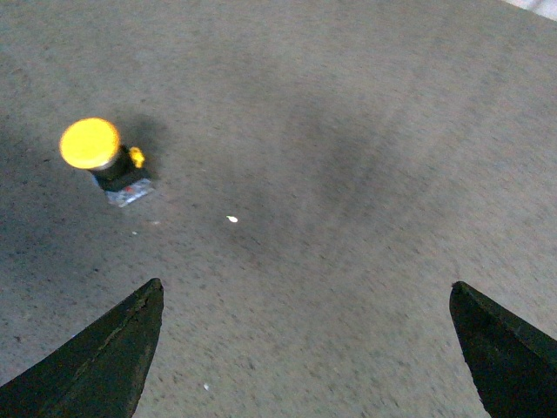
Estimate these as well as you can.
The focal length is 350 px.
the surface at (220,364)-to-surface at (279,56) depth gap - 0.10 m
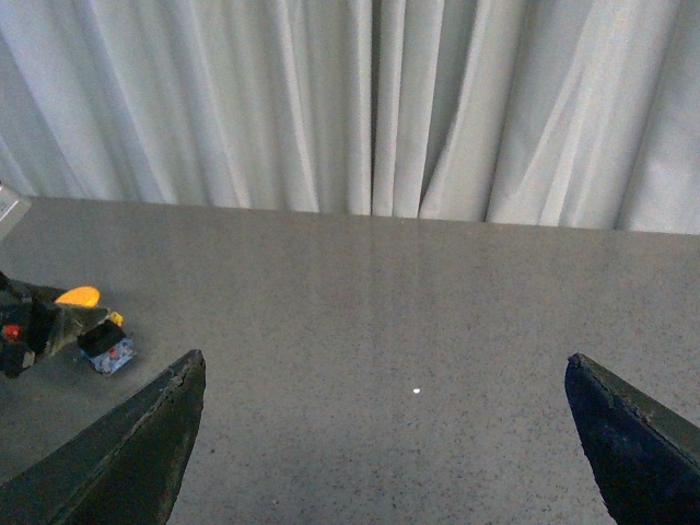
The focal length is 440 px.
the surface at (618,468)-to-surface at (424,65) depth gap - 0.45 m
